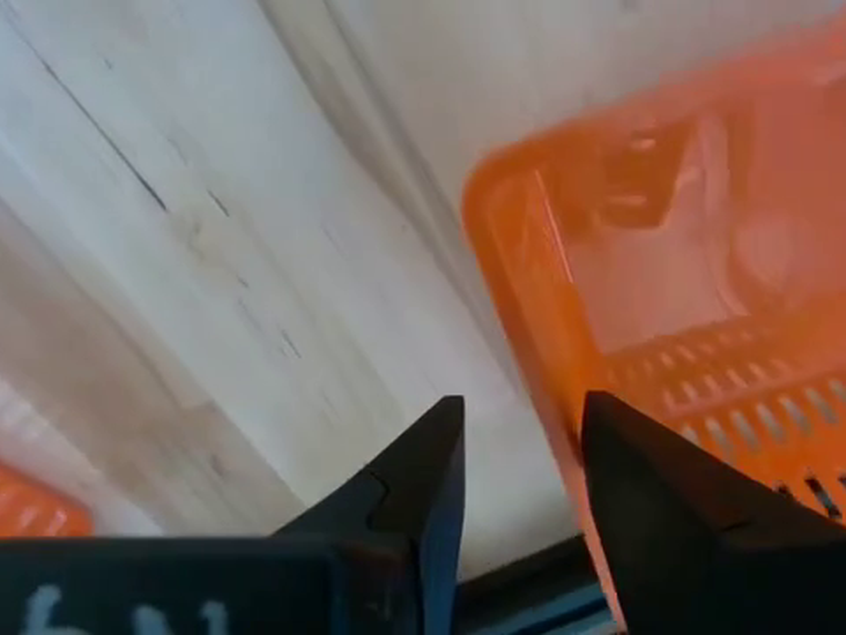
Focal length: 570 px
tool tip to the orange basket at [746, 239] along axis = 53 mm
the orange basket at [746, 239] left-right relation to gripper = right
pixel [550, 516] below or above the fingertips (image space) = below
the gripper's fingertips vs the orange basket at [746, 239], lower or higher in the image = lower
